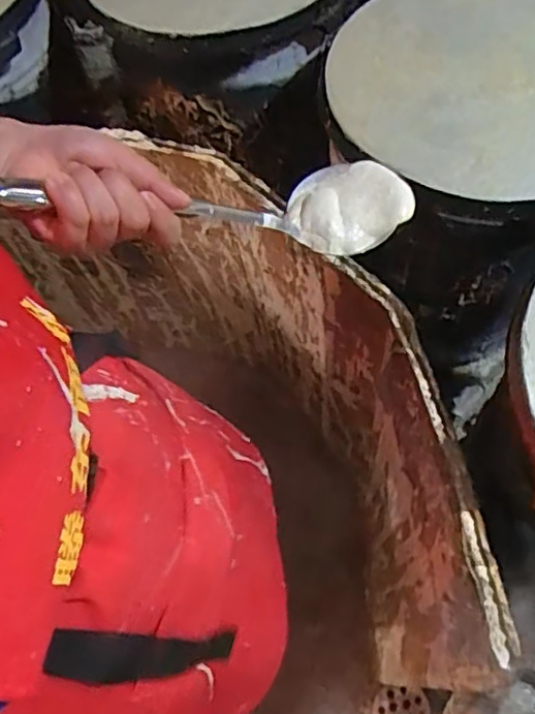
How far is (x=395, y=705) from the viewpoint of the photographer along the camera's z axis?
3.838ft

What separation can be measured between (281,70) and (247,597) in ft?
2.257

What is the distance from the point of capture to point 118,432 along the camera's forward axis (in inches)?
17.56

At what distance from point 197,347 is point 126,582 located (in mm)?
1077

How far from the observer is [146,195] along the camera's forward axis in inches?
16.11

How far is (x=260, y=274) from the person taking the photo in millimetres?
1024

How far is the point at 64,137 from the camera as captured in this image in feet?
1.296

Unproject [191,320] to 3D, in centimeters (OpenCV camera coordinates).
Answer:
(-16.2, -7.9, 140.2)

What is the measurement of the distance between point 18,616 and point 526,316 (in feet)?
1.582

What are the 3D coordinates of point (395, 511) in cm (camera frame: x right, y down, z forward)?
(19.5, 23.5, 100.6)

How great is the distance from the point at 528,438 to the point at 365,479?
799mm

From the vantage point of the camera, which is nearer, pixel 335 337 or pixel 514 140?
pixel 514 140

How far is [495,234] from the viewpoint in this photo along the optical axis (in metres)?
0.712

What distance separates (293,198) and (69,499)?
1.103 ft

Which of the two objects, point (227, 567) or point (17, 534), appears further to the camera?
point (227, 567)

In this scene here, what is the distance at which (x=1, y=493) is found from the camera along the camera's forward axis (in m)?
0.283

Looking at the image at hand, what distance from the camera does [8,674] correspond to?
289 mm

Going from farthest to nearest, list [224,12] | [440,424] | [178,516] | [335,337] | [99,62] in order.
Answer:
1. [99,62]
2. [335,337]
3. [224,12]
4. [440,424]
5. [178,516]

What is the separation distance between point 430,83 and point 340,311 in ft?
0.968

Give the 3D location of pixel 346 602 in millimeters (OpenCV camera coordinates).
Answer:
(156, 479, 1309)

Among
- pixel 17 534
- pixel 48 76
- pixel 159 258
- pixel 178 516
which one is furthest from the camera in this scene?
pixel 159 258

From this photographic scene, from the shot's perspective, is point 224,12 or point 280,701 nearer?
point 224,12

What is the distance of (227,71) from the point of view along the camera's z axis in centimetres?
86.5
